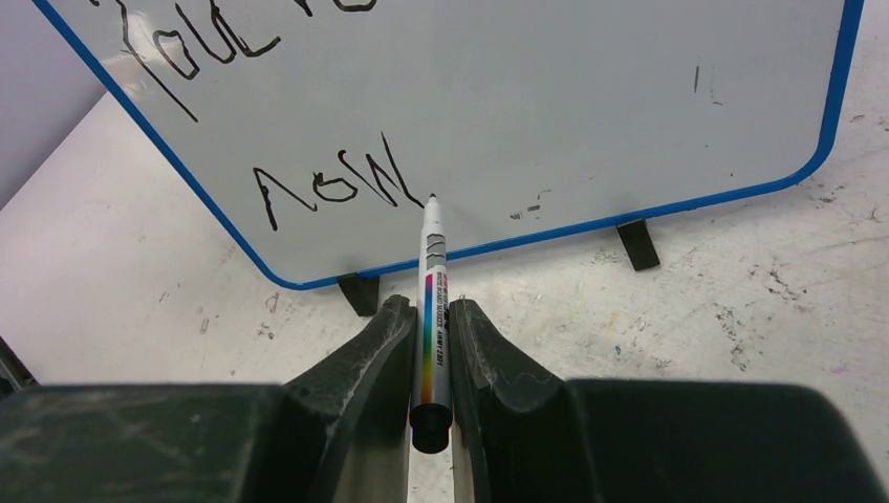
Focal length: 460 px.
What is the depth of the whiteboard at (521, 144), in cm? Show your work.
Physical span ≈ 31.0 cm
Edge pixels: (156, 144), (831, 144)
Apparent span = 831 − 156 = 675 px
Depth = focal length × physical span / apparent span = 460 × 31.0 / 675 = 21.1 cm
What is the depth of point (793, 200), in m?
0.226
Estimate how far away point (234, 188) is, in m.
0.240
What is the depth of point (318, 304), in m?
0.300
